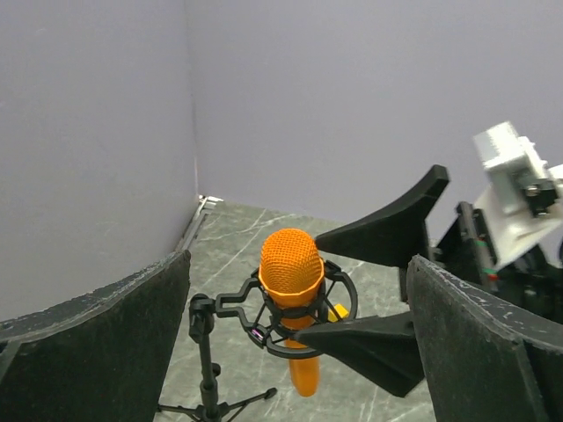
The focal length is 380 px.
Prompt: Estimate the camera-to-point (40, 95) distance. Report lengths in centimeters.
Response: 38.2

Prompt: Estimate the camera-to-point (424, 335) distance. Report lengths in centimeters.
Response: 11.9

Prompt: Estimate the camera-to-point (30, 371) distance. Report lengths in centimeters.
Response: 6.8

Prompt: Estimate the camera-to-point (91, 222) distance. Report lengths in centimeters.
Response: 50.3

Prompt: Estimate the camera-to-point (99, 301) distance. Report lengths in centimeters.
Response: 9.4

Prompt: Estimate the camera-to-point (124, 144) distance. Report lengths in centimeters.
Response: 54.9

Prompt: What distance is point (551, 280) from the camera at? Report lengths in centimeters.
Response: 23.3

